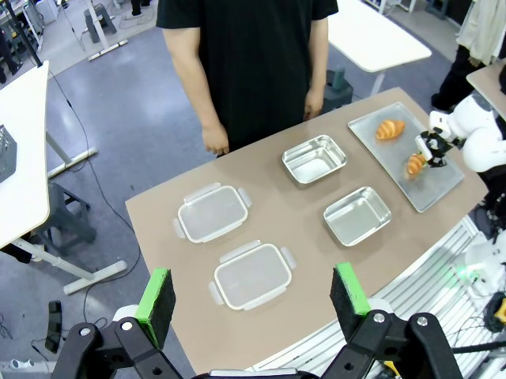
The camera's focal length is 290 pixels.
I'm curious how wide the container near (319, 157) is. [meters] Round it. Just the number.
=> 0.12
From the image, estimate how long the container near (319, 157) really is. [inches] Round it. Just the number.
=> 7
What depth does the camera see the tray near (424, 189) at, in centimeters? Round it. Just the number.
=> 86
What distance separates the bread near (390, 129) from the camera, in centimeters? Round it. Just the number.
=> 92
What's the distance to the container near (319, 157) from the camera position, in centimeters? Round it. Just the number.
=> 92
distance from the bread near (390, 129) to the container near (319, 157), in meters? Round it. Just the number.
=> 0.29
